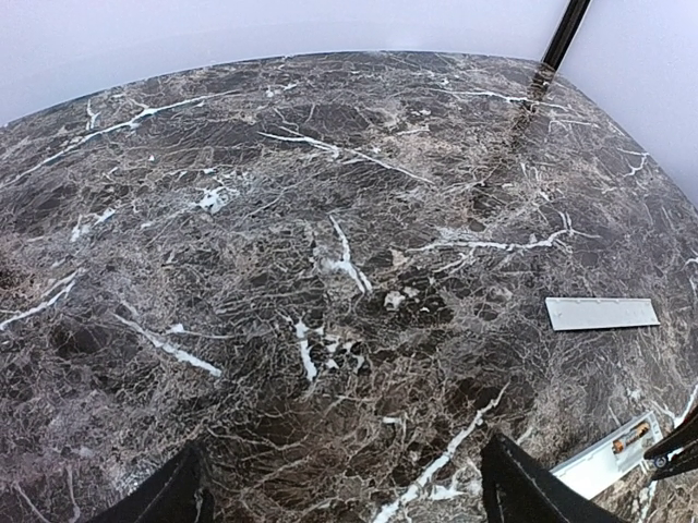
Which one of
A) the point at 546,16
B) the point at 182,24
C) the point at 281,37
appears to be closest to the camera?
the point at 182,24

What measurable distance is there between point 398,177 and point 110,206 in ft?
0.82

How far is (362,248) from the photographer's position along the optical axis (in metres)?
0.27

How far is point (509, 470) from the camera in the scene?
0.07 meters

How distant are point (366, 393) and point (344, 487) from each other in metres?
0.06

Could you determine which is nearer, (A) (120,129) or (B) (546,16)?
(A) (120,129)

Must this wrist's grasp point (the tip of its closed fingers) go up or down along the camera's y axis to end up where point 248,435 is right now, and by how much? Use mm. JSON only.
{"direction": "down", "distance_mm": 42}

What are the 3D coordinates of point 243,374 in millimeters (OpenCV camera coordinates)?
(-57, 66, 209)

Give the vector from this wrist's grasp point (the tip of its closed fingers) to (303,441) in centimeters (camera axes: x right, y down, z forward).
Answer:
(-2.3, 4.6, 9.9)

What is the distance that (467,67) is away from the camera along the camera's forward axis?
513mm

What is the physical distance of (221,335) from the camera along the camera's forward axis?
221 millimetres

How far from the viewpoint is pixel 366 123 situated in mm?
369

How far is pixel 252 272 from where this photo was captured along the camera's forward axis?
0.25 meters

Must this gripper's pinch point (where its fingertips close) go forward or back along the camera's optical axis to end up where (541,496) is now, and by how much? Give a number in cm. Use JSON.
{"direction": "back", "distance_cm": 3.4}

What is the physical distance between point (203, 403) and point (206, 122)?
0.881ft

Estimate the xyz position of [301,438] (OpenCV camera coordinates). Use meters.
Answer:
(-0.021, 0.098, 0.193)

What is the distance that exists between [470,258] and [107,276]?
0.27 metres

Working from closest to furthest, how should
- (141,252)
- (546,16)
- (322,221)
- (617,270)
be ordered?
(141,252)
(322,221)
(617,270)
(546,16)

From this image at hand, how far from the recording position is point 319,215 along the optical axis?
0.943 feet

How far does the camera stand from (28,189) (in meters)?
0.26

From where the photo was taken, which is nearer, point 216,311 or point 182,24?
point 216,311

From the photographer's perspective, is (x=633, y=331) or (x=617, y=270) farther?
(x=617, y=270)

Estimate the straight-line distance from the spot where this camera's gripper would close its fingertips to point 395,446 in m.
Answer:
0.12

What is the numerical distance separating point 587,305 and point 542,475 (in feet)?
0.86

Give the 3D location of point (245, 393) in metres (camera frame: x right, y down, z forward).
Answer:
(-0.054, 0.076, 0.203)

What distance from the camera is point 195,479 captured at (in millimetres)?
80

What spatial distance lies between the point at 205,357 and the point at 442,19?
60.5cm
